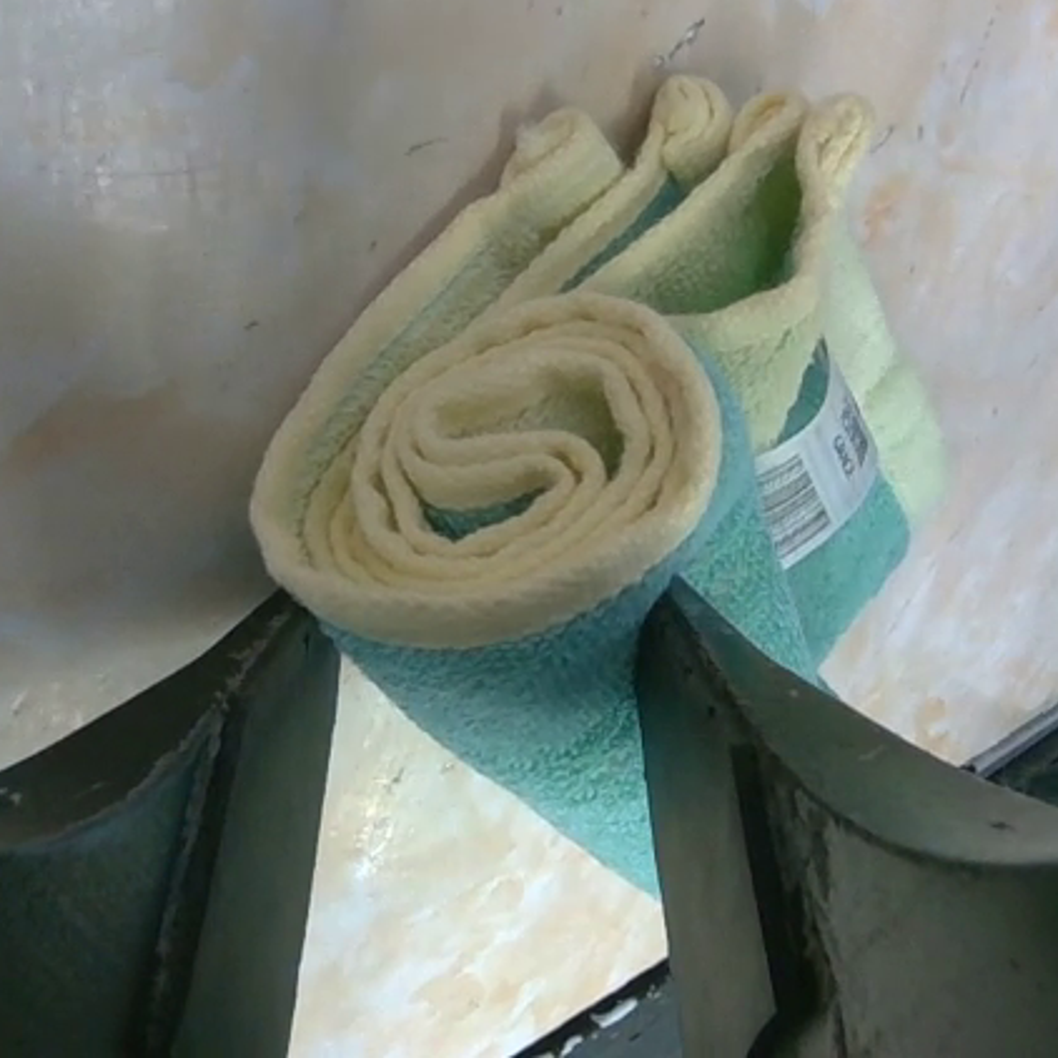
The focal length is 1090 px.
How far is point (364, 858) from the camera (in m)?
0.186
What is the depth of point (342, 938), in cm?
19.3
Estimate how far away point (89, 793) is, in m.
0.075
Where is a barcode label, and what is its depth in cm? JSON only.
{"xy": [813, 467], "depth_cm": 16.5}
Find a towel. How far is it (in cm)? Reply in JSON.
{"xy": [555, 399], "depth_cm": 12.8}
